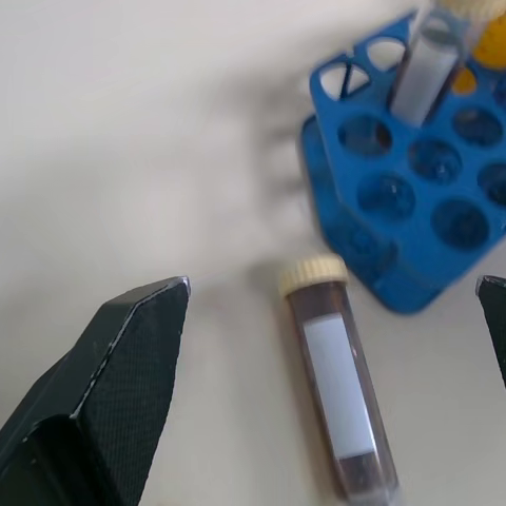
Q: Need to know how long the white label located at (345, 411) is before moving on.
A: Maybe 5.5 cm.
